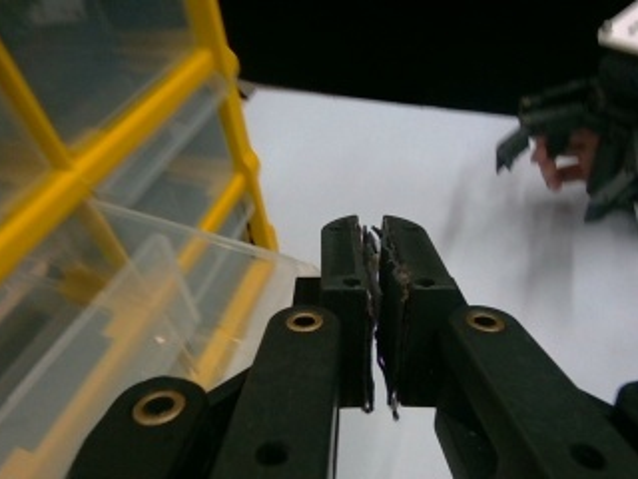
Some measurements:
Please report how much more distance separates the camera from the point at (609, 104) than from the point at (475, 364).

Estimated 0.273 metres.

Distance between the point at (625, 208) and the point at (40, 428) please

approx 0.517 metres

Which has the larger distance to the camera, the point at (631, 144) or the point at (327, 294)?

The point at (631, 144), it's more distant.

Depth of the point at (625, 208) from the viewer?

It's 0.442 metres away.

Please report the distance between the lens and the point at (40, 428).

I'd say 0.154 metres.

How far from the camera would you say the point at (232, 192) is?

Its depth is about 0.322 metres.

